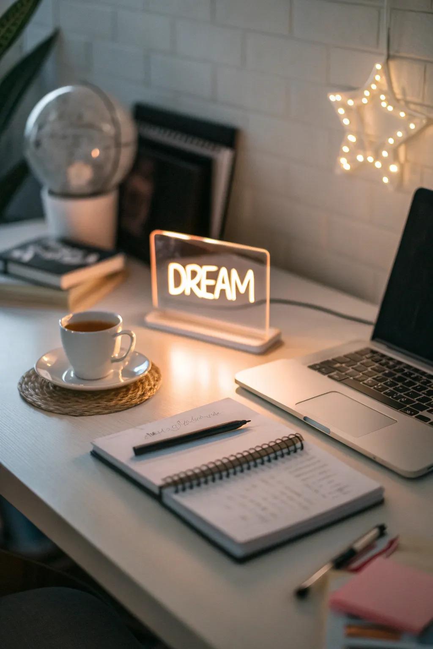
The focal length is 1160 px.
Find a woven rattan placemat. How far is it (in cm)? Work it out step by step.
Location: (87, 399)
Edges: (22, 396), (157, 389)
Apparent span = sqrt((157 - 22)**2 + (396 - 389)**2) = 135 px
Real span ~ 17.0 cm
Depth = focal length * real span / apparent span = 1160 * 17.0 / 135 = 146.1 cm
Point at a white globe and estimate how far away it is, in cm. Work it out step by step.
Location: (80, 141)
Edges: (37, 103), (121, 180)
Apparent span = sqrt((121 - 37)**2 + (180 - 103)**2) = 114 px
Real span ~ 19.0 cm
Depth = focal length * real span / apparent span = 1160 * 19.0 / 114 = 193.3 cm
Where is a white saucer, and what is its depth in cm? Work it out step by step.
Location: (69, 381)
Edges: (36, 370), (146, 373)
Apparent span = sqrt((146 - 36)**2 + (373 - 370)**2) = 110 px
Real span ~ 14.3 cm
Depth = focal length * real span / apparent span = 1160 * 14.3 / 110 = 150.8 cm
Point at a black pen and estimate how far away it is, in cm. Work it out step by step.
Location: (190, 436)
Edges: (134, 451), (249, 421)
Apparent span = sqrt((249 - 134)**2 + (451 - 421)**2) = 119 px
Real span ~ 13.6 cm
Depth = focal length * real span / apparent span = 1160 * 13.6 / 119 = 132.6 cm
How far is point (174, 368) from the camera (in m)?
1.550
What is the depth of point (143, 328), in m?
1.682
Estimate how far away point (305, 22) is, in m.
1.755
